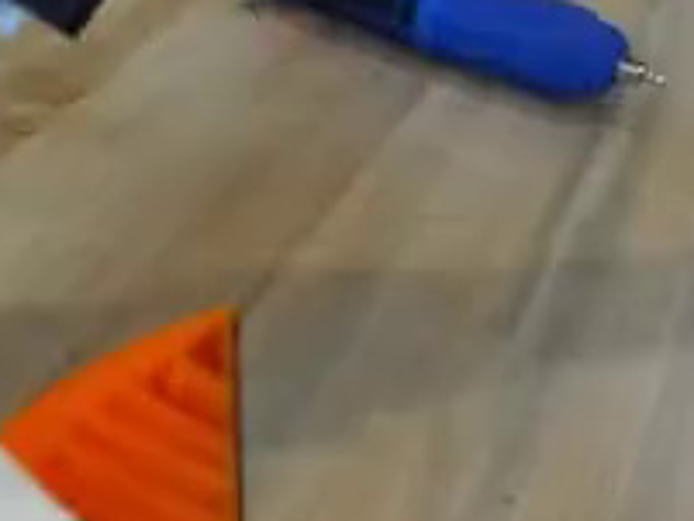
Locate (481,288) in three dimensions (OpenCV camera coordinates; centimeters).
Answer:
(5.2, 1.1, 49.6)

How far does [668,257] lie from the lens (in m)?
0.531

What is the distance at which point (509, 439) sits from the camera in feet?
1.397

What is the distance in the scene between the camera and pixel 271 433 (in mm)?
412

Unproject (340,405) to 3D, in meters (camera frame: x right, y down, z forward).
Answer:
(-0.003, 0.050, 0.429)

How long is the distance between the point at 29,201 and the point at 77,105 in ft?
0.274

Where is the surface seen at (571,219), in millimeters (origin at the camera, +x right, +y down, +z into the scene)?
(95, -17, 547)

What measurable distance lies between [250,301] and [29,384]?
0.303ft

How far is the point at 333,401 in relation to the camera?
0.430 meters

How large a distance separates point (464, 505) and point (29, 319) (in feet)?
0.550

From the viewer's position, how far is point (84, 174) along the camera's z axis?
527 mm

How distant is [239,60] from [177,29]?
4.3 cm

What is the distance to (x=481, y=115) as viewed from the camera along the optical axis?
2.018 ft

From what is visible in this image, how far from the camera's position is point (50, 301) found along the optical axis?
454 mm

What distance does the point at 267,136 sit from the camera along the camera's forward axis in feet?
1.883

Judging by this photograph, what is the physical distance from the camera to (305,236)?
50.9 centimetres

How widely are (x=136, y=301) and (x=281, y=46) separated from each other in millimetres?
231
